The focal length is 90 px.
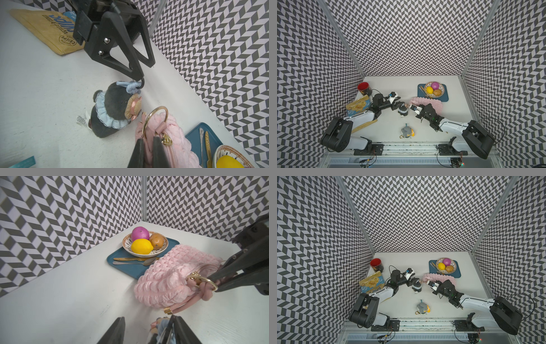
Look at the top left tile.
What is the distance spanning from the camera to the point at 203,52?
46.6cm

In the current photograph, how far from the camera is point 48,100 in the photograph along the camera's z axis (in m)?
0.201

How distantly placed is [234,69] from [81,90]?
1.853ft

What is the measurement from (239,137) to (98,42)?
2.013 feet

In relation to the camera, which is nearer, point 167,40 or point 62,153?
point 62,153

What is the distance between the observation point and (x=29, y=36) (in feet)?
0.918

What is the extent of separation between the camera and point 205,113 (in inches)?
17.25

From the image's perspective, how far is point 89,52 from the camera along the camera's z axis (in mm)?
129

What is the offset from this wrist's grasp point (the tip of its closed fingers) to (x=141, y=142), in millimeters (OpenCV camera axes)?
(1, -6, -16)

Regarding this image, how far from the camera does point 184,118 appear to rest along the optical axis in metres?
0.353

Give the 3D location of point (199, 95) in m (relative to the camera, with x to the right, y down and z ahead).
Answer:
(0.325, 0.044, 0.506)

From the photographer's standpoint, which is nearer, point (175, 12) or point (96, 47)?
point (96, 47)

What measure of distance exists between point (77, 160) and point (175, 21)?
0.702 m

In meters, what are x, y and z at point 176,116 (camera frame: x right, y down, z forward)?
(0.133, 0.099, 0.341)

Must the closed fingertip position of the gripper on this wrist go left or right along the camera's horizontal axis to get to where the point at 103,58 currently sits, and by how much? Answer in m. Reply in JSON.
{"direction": "left", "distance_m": 0.051}

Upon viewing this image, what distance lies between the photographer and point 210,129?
36.2 centimetres

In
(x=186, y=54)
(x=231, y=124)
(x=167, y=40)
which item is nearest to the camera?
(x=231, y=124)

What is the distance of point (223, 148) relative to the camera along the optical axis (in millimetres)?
285

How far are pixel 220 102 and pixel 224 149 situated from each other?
0.732ft

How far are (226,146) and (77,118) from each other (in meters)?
0.426

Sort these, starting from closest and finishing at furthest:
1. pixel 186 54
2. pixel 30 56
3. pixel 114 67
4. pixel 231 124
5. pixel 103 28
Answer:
pixel 103 28 < pixel 114 67 < pixel 30 56 < pixel 231 124 < pixel 186 54

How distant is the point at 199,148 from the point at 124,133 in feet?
0.792

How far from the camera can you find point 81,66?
28.9cm

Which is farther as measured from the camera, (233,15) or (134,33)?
(233,15)

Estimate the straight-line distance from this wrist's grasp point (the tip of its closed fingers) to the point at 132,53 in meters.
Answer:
0.095

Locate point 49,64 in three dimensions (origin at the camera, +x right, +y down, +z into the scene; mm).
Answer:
(-240, -55, 251)

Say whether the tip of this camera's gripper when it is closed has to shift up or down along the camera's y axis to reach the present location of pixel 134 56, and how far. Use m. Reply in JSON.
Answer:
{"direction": "up", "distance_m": 0.088}
